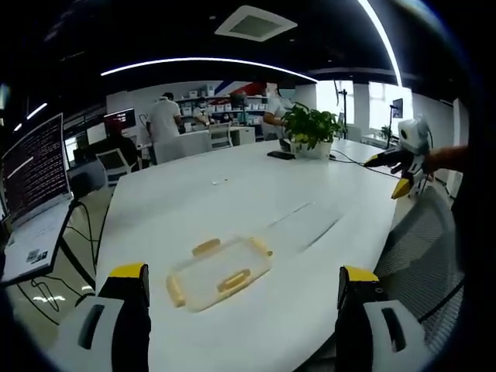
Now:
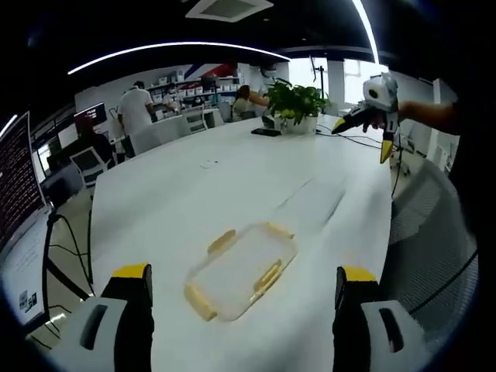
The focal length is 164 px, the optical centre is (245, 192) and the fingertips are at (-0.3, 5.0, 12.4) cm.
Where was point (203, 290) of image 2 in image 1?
[181, 283]
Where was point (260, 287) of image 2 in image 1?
[225, 289]
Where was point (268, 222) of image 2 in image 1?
[253, 238]
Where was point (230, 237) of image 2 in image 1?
[215, 245]
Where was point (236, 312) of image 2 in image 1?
[202, 306]
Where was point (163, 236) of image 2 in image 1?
[163, 237]
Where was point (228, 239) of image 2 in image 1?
[212, 246]
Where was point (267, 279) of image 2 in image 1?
[232, 283]
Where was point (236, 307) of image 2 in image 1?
[204, 301]
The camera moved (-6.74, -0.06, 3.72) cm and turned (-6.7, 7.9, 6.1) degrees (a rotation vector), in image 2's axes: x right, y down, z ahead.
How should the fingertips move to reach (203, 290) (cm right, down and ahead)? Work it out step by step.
In image 1: (181, 283)
Lens distortion: too large to triangulate
Estimated depth ≈ 20.9 cm
Right of the camera ≈ -6.3 cm
Down from the camera ≈ 14.8 cm
Offset = (right, down, depth) − fingertips = (-6.3, 14.8, 20.9) − (-0.3, 5.0, 12.4) = (-6.0, 9.8, 8.5) cm
Would the fingertips close on that exact spot? no
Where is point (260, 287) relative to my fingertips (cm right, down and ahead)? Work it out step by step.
In image 1: (225, 289)
Lens distortion: too large to triangulate
Estimated depth ≈ 19.3 cm
Right of the camera ≈ 2.1 cm
Down from the camera ≈ 12.9 cm
Offset = (right, down, depth) − fingertips = (2.1, 12.9, 19.3) − (-0.3, 5.0, 12.4) = (2.4, 7.9, 6.9) cm
Would the fingertips close on that exact spot? no
